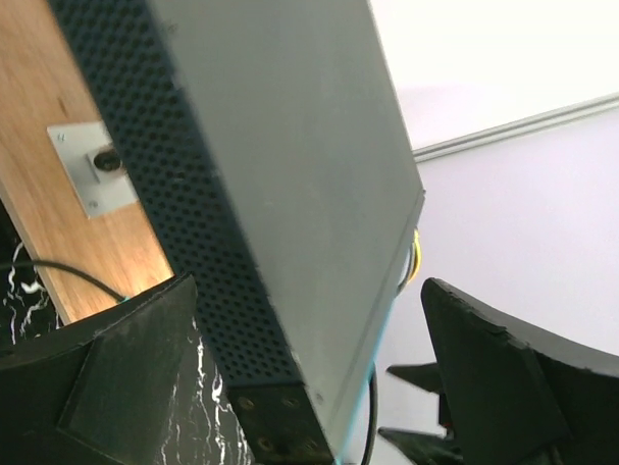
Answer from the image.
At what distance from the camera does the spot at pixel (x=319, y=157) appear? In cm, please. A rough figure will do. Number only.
23
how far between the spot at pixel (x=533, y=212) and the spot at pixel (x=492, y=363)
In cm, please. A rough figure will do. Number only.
96
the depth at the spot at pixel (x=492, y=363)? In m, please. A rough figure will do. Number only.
0.09
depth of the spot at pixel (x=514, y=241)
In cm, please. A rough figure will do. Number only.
92
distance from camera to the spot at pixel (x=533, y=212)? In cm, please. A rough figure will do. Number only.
92
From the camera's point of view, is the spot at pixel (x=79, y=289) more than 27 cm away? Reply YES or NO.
YES.
